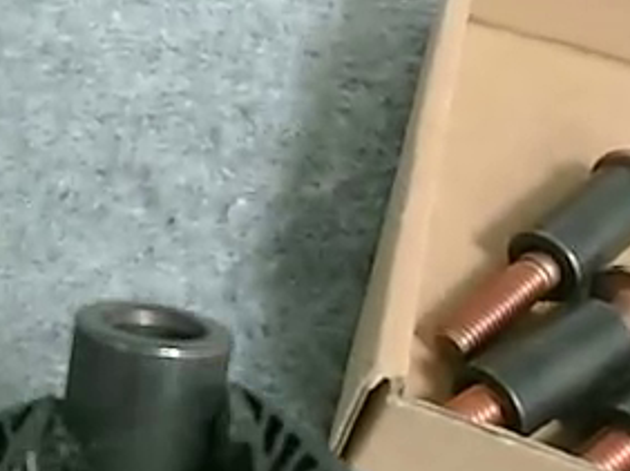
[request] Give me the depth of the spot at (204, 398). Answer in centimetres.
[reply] 12.0 cm or so.
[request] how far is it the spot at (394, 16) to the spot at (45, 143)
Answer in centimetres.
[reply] I'd say 10.9 cm.
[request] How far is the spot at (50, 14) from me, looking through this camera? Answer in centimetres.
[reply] 25.7 cm from the camera.
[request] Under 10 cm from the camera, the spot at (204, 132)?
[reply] no
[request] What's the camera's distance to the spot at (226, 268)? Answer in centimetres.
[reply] The camera is 22.0 cm from the spot at (226, 268).
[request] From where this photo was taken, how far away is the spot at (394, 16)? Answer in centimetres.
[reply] Depth: 28.7 cm.
